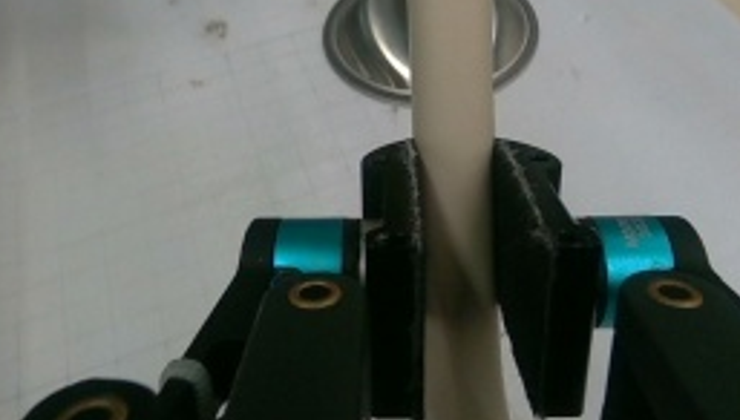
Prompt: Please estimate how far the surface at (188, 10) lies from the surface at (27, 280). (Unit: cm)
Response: ~22.8 centimetres

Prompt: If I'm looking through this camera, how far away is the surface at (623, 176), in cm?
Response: ~34.5 centimetres

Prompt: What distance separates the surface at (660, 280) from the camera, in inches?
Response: ~2.8 inches

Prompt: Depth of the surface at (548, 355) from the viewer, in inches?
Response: ~3.1 inches

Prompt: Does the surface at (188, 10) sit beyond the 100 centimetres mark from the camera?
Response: no

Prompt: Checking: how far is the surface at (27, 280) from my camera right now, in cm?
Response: ~34.4 centimetres

